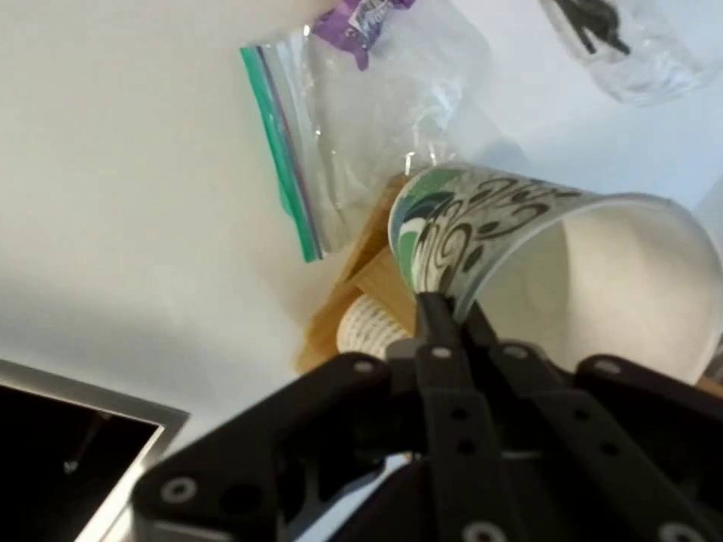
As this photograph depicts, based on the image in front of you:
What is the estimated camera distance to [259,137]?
1.287ft

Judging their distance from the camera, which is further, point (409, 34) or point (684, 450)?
point (409, 34)

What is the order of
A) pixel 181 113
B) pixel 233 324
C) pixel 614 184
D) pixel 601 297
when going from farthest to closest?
pixel 614 184 > pixel 233 324 > pixel 181 113 > pixel 601 297

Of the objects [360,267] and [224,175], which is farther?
[360,267]

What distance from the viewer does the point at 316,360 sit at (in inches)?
19.11

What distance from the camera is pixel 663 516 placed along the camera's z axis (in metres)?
0.073

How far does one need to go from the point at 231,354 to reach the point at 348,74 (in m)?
0.251

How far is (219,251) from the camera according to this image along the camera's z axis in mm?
421

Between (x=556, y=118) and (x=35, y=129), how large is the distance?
43.6 centimetres

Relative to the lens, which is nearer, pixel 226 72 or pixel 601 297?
pixel 601 297

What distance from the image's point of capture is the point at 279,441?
0.095 meters

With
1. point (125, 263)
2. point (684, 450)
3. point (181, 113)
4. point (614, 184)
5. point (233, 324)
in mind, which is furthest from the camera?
point (614, 184)

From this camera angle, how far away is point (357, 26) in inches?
14.42

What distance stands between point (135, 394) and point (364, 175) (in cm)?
26.0

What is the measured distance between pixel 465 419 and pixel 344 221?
36.9 centimetres

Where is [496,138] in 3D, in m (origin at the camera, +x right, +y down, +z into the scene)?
(0.122, -0.120, 0.505)

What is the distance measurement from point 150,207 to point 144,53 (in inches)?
3.95

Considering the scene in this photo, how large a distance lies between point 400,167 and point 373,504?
1.277 feet

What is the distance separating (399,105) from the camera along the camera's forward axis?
16.88 inches

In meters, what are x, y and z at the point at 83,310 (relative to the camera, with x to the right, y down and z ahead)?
(-0.198, 0.028, 0.388)

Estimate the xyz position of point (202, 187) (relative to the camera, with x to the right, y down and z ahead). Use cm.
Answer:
(-11.3, -6.0, 38.8)

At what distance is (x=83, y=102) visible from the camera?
0.323 m

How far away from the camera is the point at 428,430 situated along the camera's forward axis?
9.4 centimetres
